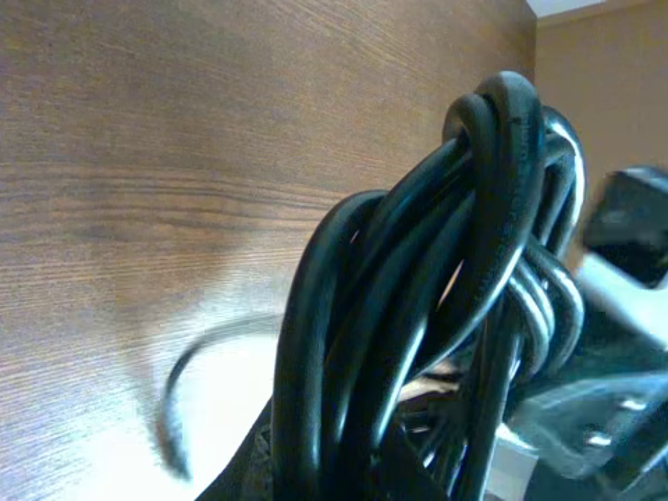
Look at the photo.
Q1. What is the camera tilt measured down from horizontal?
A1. 38°

